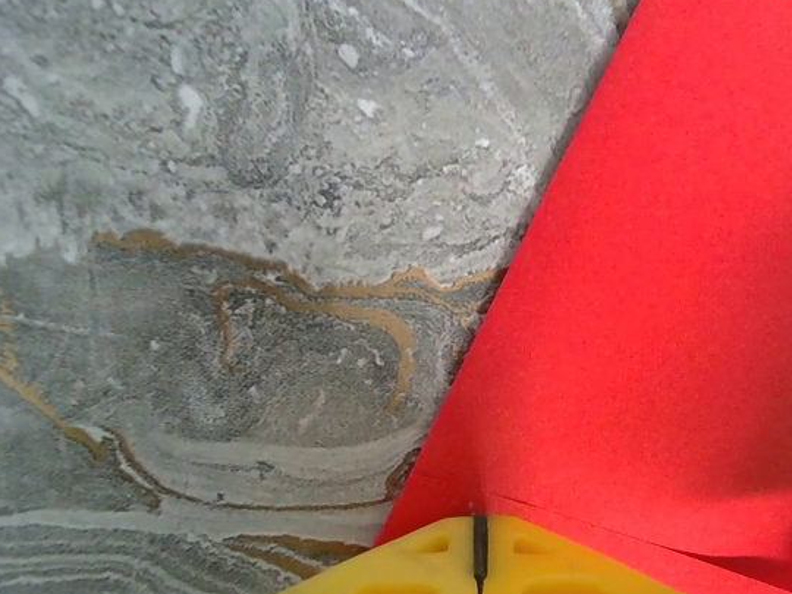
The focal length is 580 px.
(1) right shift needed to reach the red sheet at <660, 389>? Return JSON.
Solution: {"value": true}
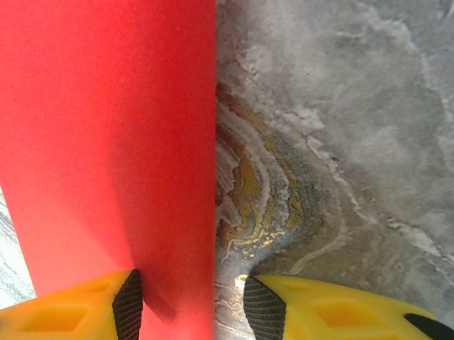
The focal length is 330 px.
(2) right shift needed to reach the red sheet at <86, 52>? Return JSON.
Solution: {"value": false}
